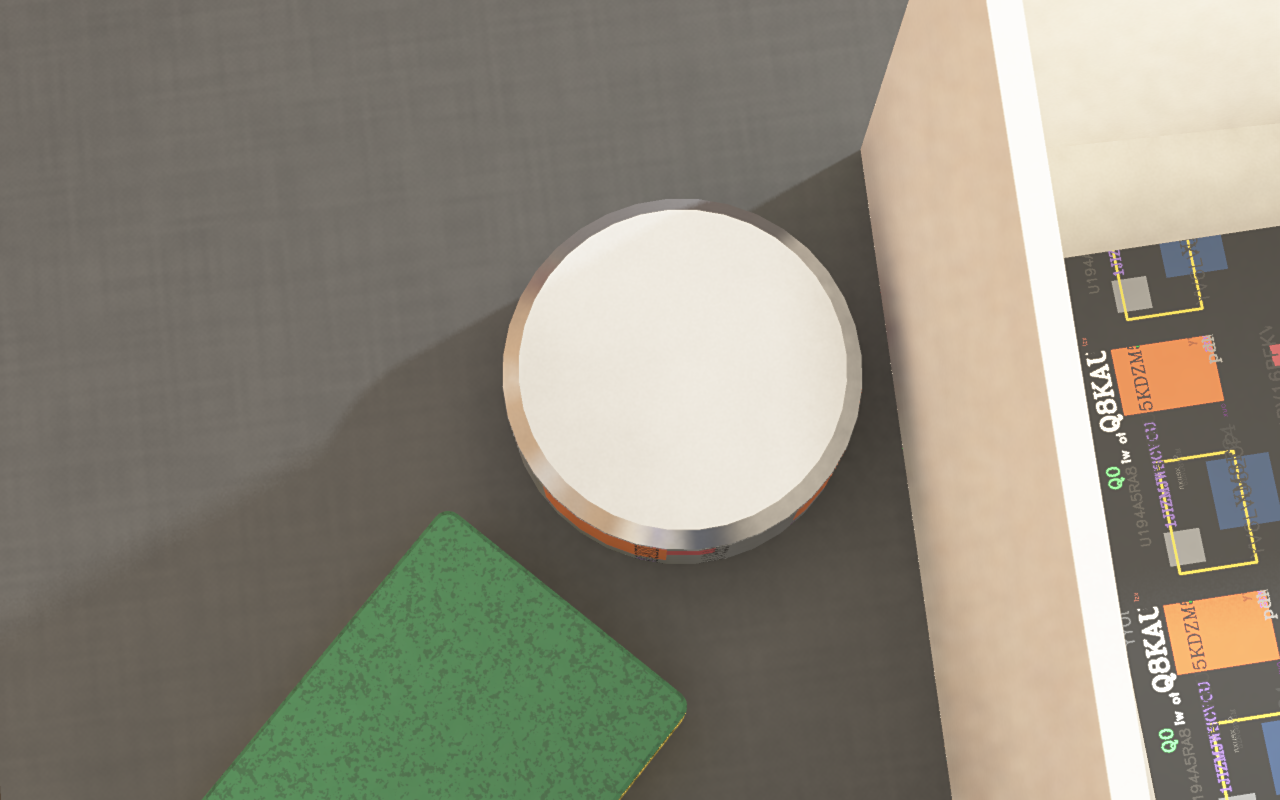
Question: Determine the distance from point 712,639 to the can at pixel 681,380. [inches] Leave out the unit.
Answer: 2.7

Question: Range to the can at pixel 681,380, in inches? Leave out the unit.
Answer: 19.0

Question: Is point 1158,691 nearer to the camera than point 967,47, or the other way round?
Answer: point 967,47

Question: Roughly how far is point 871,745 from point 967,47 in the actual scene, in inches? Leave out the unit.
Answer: 7.5

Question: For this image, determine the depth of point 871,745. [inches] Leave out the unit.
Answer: 19.7

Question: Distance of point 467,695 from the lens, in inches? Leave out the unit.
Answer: 18.6

